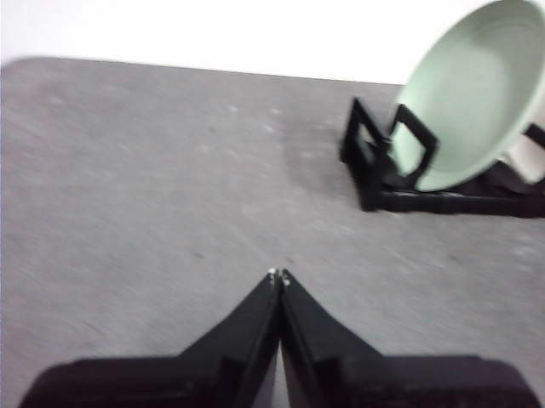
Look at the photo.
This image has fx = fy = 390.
To get the tool pointing straight at the green plate located at [478, 93], which way do I go and by how much?
A: left 20.2 cm, then down 3.9 cm B: right 20.2 cm, then up 3.9 cm C: right 20.2 cm, then down 3.9 cm D: left 20.2 cm, then up 3.9 cm

B

How far must the end effector move forward until its tips are level with the green plate located at [478, 93]?
A: 29.3 cm B: 13.5 cm C: 6.3 cm

A

I want to know the distance between the gripper fingertips and the plate rack located at [383, 170].
A: 26.1 cm B: 40.3 cm

A

